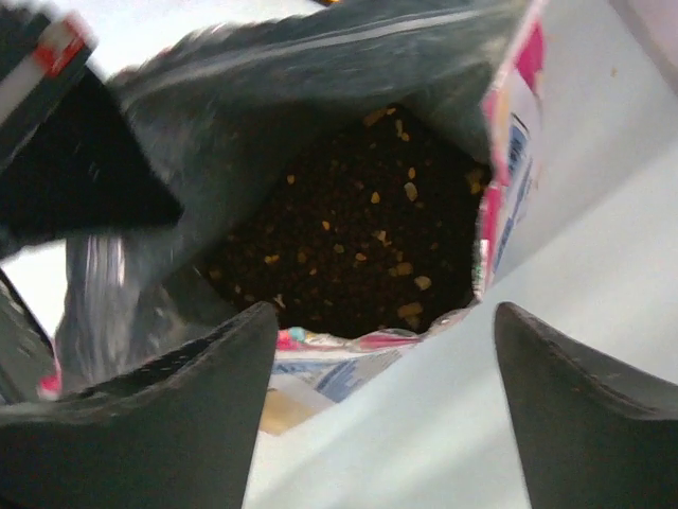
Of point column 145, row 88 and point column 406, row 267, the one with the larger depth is point column 406, row 267.
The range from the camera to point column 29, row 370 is 49.1 cm.
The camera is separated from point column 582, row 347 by 9.6 cm.
